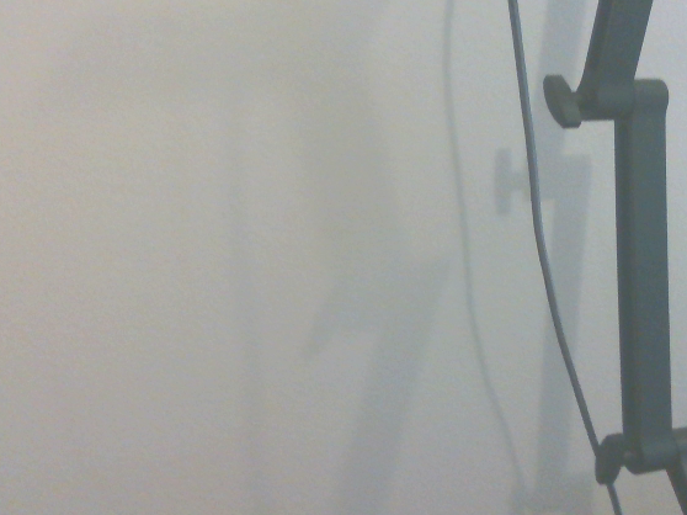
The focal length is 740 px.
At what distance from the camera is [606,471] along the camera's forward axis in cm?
50.9

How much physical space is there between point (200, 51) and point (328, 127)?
0.340 ft

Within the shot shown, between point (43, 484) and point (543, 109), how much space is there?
483 millimetres

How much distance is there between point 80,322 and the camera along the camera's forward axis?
548mm

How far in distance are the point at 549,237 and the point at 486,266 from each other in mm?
60

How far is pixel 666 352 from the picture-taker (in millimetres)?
496

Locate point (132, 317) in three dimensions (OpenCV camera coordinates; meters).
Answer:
(-0.157, 0.044, 0.556)

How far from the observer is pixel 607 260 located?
64.3 cm

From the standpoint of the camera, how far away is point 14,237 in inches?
20.46

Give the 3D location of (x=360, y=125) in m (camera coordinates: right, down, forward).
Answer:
(0.012, -0.098, 0.553)

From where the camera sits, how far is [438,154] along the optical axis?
575 millimetres

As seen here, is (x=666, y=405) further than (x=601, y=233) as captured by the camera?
No

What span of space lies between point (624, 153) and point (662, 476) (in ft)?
1.28

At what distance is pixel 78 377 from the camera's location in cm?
55.9

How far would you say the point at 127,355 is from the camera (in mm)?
563

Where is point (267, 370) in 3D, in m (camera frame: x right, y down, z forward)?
(-0.060, 0.090, 0.595)

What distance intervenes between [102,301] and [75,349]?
0.04 meters

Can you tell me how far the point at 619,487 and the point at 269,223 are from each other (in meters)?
0.43

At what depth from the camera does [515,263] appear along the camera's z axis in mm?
619
